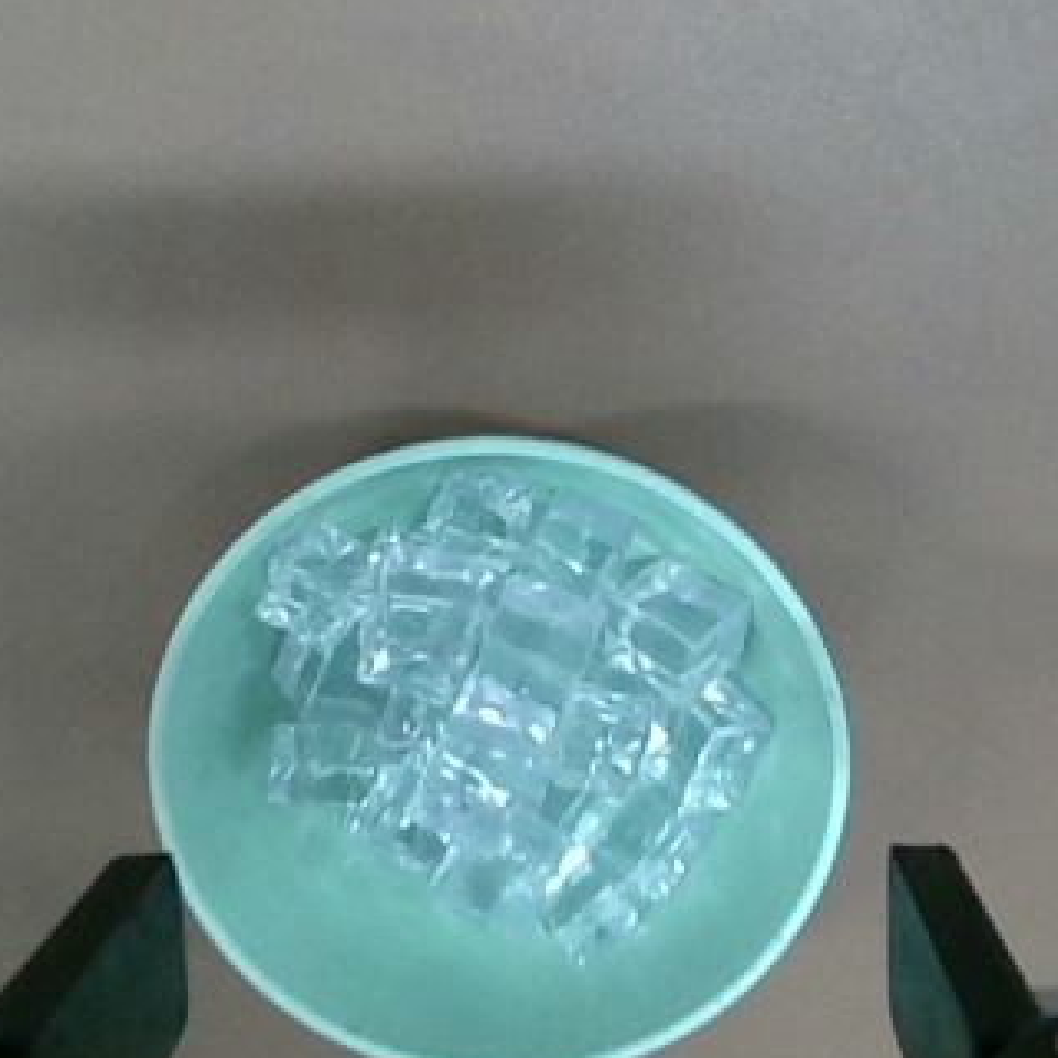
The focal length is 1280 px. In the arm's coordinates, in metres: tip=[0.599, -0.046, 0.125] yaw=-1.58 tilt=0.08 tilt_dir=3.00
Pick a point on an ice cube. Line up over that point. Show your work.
Ice cube: at (580, 540)
Spot straight below the gripper: (568, 601)
Error right in the image ≈ 0.003 m
Error up in the image ≈ 0.014 m
Image right, in the arm's axes = (cos(yaw), sin(yaw)) = (cos(-1.58), sin(-1.58)) = (-0.009, -1.000)
Image up, in the arm's axes = (-sin(yaw), cos(yaw)) = (1.000, -0.009)
Move = error right × image right + error up × image up = 0.003 × (-0.009, -1.000) + 0.014 × (1.000, -0.009) = (0.014, -0.003) m
Target = tip + move = (0.599, -0.046) + (0.014, -0.003) = (0.613, -0.049) m
Distance to move = √(0.014² + (-0.003)²) = 0.014 m
Lined up already (within 0.02 m)? 0.014 < 0.02, so yes
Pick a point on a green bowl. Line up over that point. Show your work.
Green bowl: at (342, 937)
Spot straight below the gripper: (568, 601)
Error right in the image ≈ -0.050 m
Error up in the image ≈ -0.074 m
Image right, in the arm's axes = (cos(yaw), sin(yaw)) = (cos(-1.58), sin(-1.58)) = (-0.009, -1.000)
Image up, in the arm's axes = (-sin(yaw), cos(yaw)) = (1.000, -0.009)
Move = error right × image right + error up × image up = -0.050 × (-0.009, -1.000) + (-0.074) × (1.000, -0.009) = (-0.074, 0.051) m
Target = tip + move = (0.599, -0.046) + (-0.074, 0.051) = (0.525, 0.005) m
Distance to move = √((-0.074)² + 0.051²) = 0.090 m
Lined up already (within 0.02 m)? 0.090 ≥ 0.02, so no
